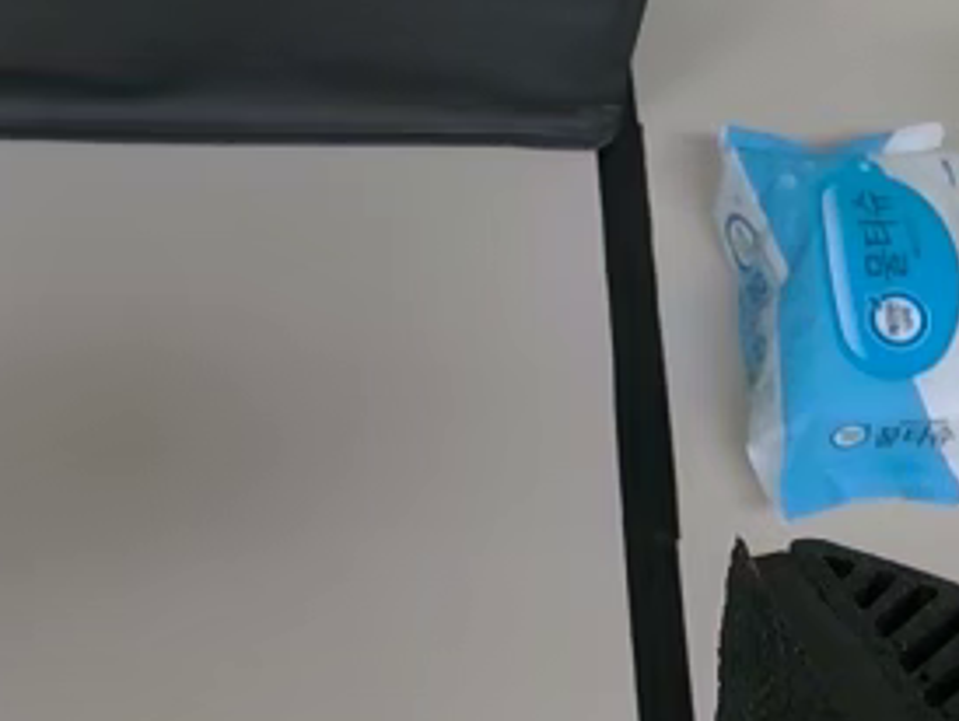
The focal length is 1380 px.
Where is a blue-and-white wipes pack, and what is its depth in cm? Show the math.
Pixel: (887, 393)
Endpoints: (848, 143), (896, 500)
Span in pixels = √((896 − 848)² + (500 − 143)²) = 360 px
Actual span ≈ 12.6 cm
Depth = focal length × actual span / span in pixels = 1380 × 12.6 / 360 = 48.3 cm
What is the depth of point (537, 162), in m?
0.534
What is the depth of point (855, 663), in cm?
9.5
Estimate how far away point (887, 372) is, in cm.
44.1
